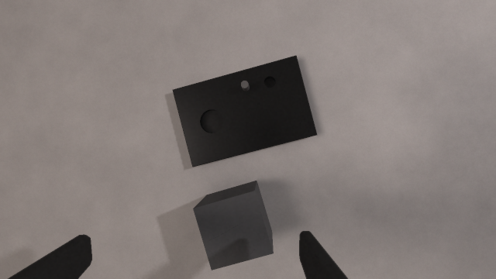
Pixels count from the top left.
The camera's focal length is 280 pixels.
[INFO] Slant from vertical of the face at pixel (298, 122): 90°
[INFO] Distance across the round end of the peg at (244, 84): 0.2 inches
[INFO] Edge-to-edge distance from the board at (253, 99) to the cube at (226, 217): 0.9 inches
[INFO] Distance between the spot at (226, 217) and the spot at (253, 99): 3.6 inches
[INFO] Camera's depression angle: 86°
